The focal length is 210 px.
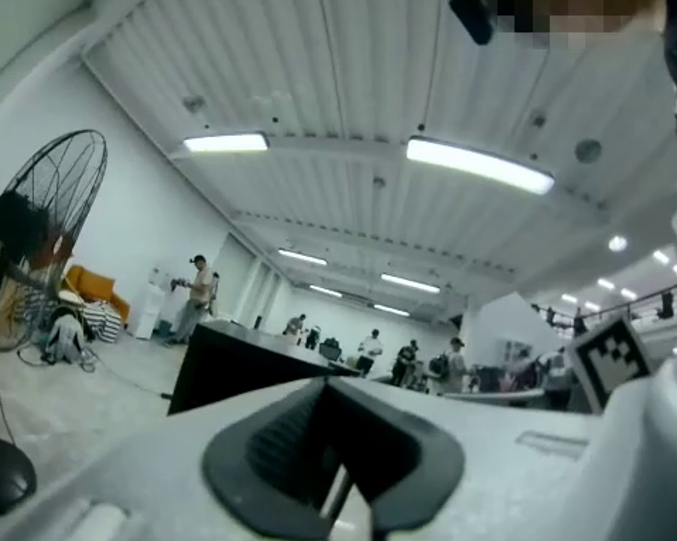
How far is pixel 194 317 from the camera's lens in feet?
11.44

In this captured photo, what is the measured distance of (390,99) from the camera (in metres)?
1.67

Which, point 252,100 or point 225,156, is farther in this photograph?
point 225,156

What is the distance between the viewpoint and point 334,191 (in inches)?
126.56

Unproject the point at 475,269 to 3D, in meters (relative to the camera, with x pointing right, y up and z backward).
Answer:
(2.708, 0.036, -3.886)

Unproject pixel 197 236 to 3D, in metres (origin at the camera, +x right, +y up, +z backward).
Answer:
(-3.050, 0.758, -4.019)

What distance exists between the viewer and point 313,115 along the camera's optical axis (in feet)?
6.59

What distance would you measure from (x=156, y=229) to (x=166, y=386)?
2776 mm

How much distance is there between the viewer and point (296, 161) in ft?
9.12

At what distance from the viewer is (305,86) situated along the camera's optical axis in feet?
5.57

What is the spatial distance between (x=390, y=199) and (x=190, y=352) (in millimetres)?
3112

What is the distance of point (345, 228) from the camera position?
420.1 centimetres

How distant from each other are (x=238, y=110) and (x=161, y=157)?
1.98 metres

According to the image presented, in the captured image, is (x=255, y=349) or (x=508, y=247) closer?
(x=255, y=349)

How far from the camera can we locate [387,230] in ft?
12.68

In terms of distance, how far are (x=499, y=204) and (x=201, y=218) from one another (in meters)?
5.33

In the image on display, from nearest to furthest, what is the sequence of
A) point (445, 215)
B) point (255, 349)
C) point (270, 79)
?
point (255, 349)
point (270, 79)
point (445, 215)
